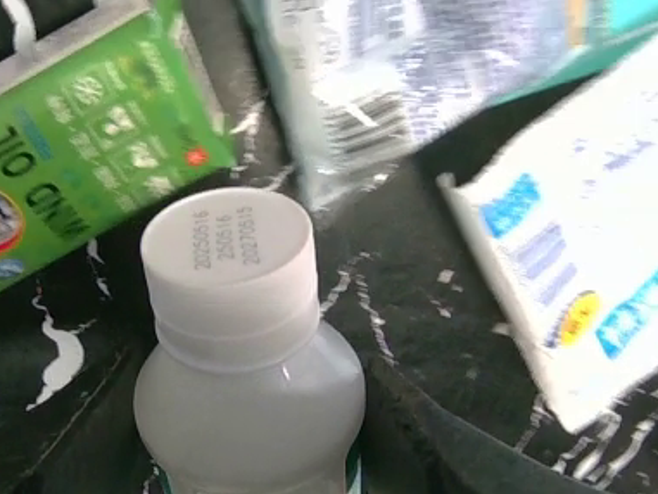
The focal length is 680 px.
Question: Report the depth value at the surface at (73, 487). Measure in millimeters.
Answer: Looks like 82 mm.

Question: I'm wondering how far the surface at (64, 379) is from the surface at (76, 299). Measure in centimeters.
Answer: Somewhere around 2.4 cm.

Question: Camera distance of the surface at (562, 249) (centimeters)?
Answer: Maybe 17.8 cm.

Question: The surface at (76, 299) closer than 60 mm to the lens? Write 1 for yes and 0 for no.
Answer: 0

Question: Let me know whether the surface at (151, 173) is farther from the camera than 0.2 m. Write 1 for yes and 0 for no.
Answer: 0

